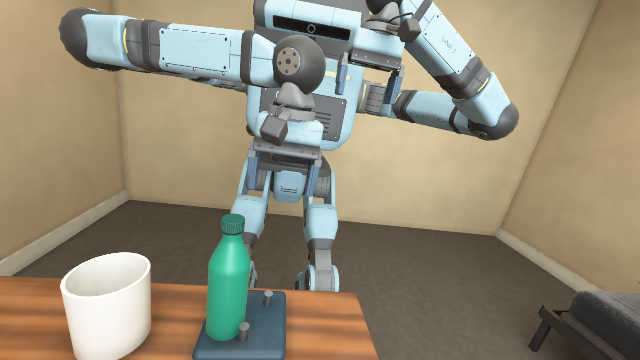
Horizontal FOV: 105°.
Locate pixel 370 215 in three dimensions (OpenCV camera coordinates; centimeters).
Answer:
(54.4, 38.3, 265.7)

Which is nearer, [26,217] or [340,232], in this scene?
[26,217]

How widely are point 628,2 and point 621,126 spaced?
104.4 centimetres

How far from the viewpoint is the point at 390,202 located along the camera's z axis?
2636 millimetres

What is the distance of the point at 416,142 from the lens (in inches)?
96.68

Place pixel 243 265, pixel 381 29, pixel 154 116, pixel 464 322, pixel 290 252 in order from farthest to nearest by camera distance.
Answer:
pixel 154 116 > pixel 290 252 > pixel 464 322 > pixel 381 29 > pixel 243 265

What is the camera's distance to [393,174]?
8.320 feet

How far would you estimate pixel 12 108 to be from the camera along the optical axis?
123.7 centimetres

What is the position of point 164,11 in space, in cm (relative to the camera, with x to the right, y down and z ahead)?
(-117.8, -127.7, 186.7)

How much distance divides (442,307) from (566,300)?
3.915ft

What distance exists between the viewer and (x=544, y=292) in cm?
201.6

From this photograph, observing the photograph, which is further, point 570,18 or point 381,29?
point 570,18

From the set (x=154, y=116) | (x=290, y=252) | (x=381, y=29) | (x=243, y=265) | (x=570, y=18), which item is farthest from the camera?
(x=570, y=18)

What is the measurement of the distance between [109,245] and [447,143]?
2953mm

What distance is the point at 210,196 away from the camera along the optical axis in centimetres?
237.0

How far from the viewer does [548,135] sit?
251.9 cm

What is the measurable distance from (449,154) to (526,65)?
1058mm

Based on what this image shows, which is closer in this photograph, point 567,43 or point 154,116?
point 154,116

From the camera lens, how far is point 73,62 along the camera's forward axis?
155.0cm

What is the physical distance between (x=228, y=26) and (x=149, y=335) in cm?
218.1

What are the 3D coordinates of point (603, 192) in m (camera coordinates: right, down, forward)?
(2.349, 0.104, 2.042)

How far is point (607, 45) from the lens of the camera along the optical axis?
7.010 feet

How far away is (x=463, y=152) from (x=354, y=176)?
116.8cm
